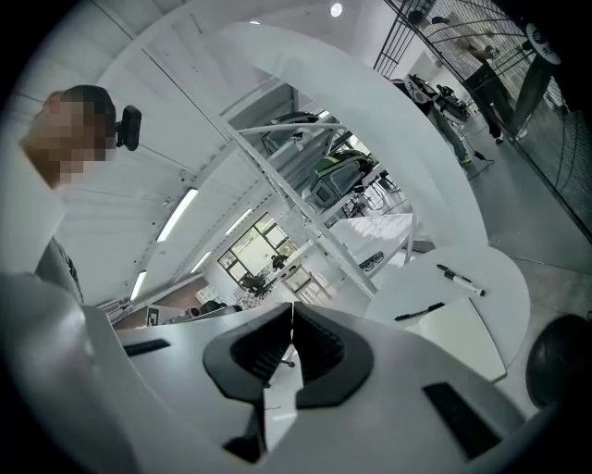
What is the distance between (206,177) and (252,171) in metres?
1.455

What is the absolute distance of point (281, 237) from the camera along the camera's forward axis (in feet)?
13.872

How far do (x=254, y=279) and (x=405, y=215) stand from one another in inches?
170.34

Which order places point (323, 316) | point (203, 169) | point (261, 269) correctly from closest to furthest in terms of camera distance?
point (323, 316)
point (203, 169)
point (261, 269)

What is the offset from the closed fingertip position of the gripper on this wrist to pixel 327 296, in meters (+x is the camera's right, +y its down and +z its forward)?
(0.467, 0.901, 1.922)

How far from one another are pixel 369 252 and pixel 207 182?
2563 millimetres

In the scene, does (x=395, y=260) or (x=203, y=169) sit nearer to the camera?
(x=395, y=260)

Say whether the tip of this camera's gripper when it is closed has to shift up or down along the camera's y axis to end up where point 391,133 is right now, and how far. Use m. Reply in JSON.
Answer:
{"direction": "up", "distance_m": 0.455}

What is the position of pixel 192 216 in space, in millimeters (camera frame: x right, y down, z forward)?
(-2370, -418, 2720)

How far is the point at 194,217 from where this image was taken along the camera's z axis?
2.800 meters

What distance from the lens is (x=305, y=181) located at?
5.183 feet

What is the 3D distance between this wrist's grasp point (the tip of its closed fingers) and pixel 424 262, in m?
0.572

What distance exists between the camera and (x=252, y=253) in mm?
4220

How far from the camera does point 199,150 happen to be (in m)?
1.645

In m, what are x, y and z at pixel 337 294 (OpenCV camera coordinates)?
(0.584, 0.898, 1.959)

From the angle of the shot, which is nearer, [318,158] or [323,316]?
[323,316]

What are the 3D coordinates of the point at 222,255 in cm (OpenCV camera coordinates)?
(-241.7, 65.1, 415.0)

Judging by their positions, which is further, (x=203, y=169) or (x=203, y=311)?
(x=203, y=169)

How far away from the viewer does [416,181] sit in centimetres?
48.5

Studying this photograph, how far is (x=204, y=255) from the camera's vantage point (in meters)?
3.931

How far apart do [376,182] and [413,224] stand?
337.6 cm

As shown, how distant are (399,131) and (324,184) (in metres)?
0.433

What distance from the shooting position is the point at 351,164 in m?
0.687

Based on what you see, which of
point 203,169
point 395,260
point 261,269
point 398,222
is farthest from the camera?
point 261,269

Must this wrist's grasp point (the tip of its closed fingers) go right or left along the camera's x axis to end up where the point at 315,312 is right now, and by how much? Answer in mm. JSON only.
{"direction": "right", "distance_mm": 19}

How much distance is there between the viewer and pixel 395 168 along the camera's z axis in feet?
1.765

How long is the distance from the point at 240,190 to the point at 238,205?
502 millimetres
